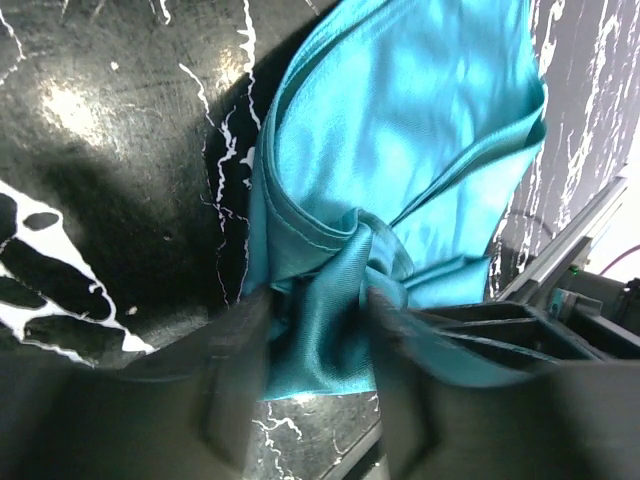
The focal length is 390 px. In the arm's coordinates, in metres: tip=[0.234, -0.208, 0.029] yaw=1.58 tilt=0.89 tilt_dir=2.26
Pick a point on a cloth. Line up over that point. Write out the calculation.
Cloth: pixel (403, 134)
Where the gripper would land: (316, 294)
Offset right in the picture ≈ 0.067 m
Offset up in the picture ≈ 0.054 m
Picture right, in the arm's axes = (cos(yaw), sin(yaw)) = (cos(1.58), sin(1.58)) = (-0.009, 1.000)
Picture up, in the arm's axes = (-sin(yaw), cos(yaw)) = (-1.000, -0.009)
Move = offset right × picture right + offset up × picture up = 0.067 × (-0.009, 1.000) + 0.054 × (-1.000, -0.009) = (-0.055, 0.067) m
New position = tip + move = (0.234, -0.208) + (-0.055, 0.067) = (0.179, -0.141) m
Distance to move = √((-0.055)² + 0.067²) = 0.087 m
Lined up already (within 0.02 m)? 0.087 ≥ 0.02, so no
